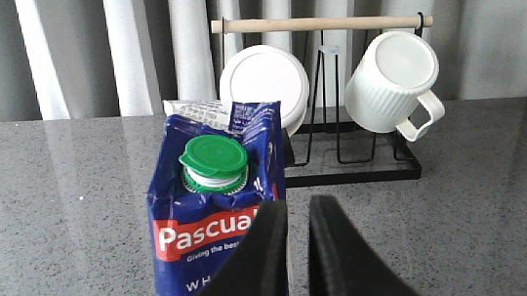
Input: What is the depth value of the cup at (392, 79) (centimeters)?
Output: 48.2 centimeters
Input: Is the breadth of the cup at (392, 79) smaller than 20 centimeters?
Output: yes
